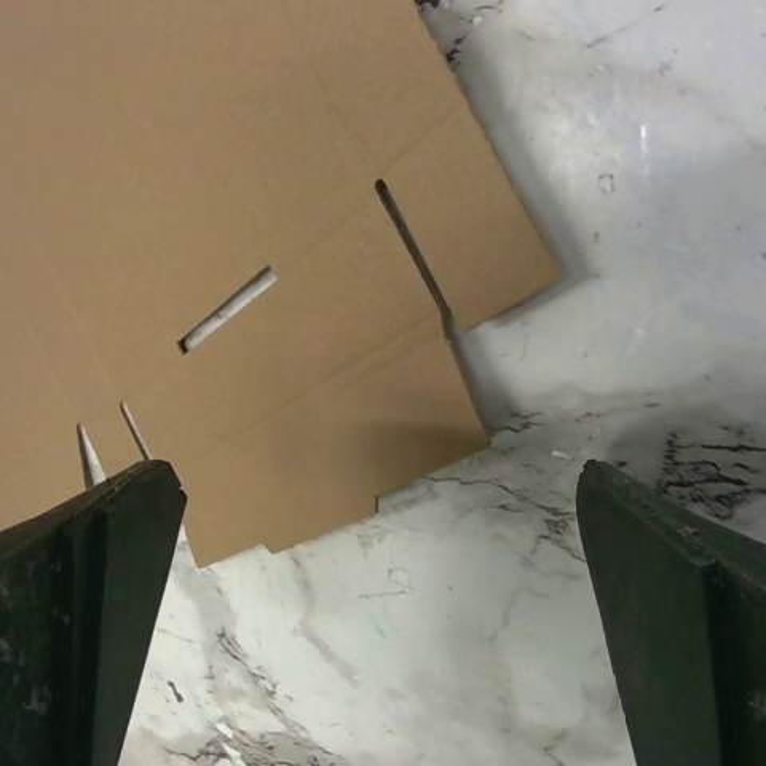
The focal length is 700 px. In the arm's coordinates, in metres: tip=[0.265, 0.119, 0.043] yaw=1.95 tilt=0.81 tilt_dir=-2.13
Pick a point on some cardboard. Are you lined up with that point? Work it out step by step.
Cardboard: at (31, 174)
Where the gripper would land if lowered straight down: (437, 440)
Offset right in the picture ≈ -0.156 m
Offset up in the picture ≈ 0.069 m
Picture right, in the arm's axes = (cos(yaw), sin(yaw)) = (cos(1.95), sin(1.95)) = (-0.370, 0.929)
Picture up, in the arm's axes = (-sin(yaw), cos(yaw)) = (-0.929, -0.370)
Move = offset right · picture right + offset up · picture up = -0.156 · (-0.370, 0.929) + 0.069 · (-0.929, -0.370) = (-0.006, -0.170) m
Goal = tip + move = (0.265, 0.119) + (-0.006, -0.170) = (0.259, -0.051) m
Length of the move = √((-0.006)² + (-0.170)²) = 0.170 m
Lined up (within 0.02 m)? 0.170 ≥ 0.02, so no
